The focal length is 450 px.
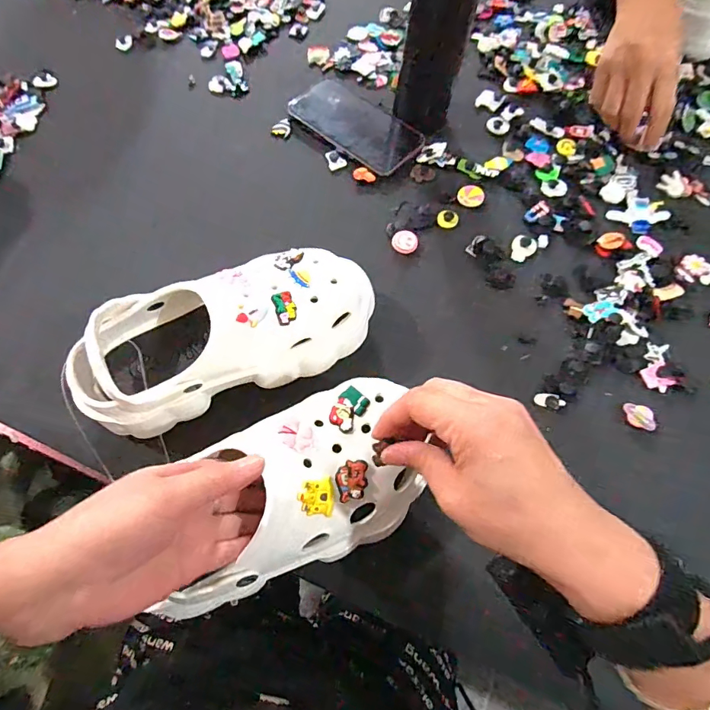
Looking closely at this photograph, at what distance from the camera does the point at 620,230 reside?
52.6cm

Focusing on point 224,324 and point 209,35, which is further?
point 209,35

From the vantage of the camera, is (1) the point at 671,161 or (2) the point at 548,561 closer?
(2) the point at 548,561

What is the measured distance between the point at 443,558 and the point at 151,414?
1.293ft

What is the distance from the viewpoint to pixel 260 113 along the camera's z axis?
575 mm

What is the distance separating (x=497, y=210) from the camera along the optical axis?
1.735 ft

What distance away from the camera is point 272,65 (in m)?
0.61

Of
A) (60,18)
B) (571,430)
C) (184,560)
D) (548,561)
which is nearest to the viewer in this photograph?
(548,561)

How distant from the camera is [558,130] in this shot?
0.59 metres

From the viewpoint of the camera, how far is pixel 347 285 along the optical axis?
0.40 m

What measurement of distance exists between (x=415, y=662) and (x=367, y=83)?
27.46 inches

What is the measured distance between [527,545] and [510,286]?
0.32 meters

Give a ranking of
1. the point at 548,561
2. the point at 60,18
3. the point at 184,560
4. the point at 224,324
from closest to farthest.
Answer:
the point at 548,561 < the point at 184,560 < the point at 224,324 < the point at 60,18

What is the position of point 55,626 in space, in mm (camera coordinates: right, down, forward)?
(-152, 138, 199)

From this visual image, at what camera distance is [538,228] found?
52.1 cm

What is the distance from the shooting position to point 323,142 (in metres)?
0.56

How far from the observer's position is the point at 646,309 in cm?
48.5

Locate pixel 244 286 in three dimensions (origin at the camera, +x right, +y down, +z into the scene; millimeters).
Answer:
(-92, -53, 363)

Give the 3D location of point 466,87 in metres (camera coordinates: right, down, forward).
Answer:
(0.132, -0.329, 0.617)

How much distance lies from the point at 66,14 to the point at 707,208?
0.86 metres

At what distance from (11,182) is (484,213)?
0.55m

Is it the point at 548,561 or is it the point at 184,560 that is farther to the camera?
the point at 184,560

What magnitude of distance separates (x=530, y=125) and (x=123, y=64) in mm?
534
